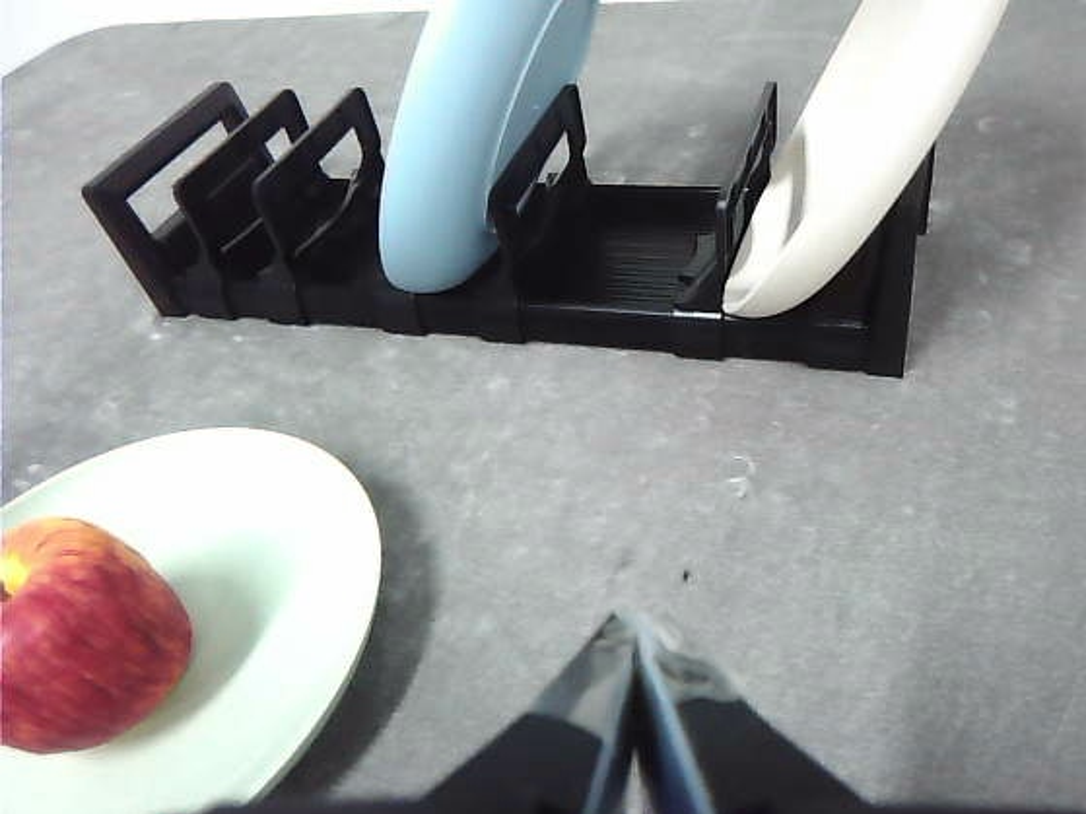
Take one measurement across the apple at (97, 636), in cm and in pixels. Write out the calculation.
Real size ≈ 7.0 cm
Edge pixels: (97, 527), (97, 745)
Size in the image = 745 − 527 = 218 px
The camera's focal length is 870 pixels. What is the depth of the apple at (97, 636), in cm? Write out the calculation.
Depth = focal length × real size ÷ size in the image = 870 × 7.0 ÷ 218 = 27.9 cm
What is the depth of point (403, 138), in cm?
31.1
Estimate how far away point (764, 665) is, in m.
0.290
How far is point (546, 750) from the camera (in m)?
0.088
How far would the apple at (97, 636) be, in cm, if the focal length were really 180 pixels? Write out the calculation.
Depth = focal length × real size ÷ size in the image = 180 × 7.0 ÷ 218 = 5.8 cm
